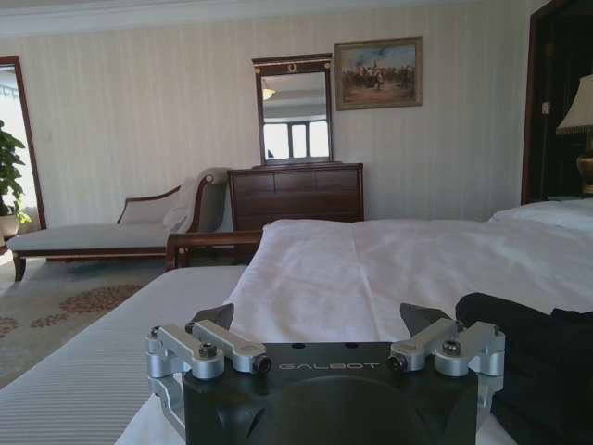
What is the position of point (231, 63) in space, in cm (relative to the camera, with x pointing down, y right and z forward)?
(-150.9, -60.9, 336.4)

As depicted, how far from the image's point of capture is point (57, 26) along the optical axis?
3.386 m

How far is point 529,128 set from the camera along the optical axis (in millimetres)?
3176

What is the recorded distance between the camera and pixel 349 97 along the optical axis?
334.5 cm

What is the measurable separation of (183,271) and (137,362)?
0.752 metres

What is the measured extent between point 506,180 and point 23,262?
433.9 cm

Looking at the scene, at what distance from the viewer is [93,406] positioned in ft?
2.274

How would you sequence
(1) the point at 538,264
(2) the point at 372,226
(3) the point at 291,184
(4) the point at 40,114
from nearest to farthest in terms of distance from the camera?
1. (1) the point at 538,264
2. (2) the point at 372,226
3. (3) the point at 291,184
4. (4) the point at 40,114

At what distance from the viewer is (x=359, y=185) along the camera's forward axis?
3.024 metres

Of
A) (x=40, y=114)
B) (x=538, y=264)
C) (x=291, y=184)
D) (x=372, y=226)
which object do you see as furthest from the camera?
(x=40, y=114)

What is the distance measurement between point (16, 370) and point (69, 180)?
245.7cm

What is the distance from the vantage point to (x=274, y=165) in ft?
11.288

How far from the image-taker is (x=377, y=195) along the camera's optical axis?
3483 millimetres

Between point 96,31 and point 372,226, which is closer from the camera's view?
point 372,226

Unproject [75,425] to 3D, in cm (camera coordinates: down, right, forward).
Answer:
(35.4, -39.3, 64.4)

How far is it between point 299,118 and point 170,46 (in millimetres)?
1373

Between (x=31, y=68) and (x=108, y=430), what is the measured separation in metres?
4.038

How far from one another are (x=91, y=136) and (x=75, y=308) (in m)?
1.897

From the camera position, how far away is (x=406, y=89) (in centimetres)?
330.6

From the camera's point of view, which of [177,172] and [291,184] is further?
[177,172]

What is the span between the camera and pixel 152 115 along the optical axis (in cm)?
347.6

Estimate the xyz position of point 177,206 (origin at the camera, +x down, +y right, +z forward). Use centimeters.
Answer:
(-17.7, -103.4, 315.6)

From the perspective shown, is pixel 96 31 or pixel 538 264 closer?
pixel 538 264
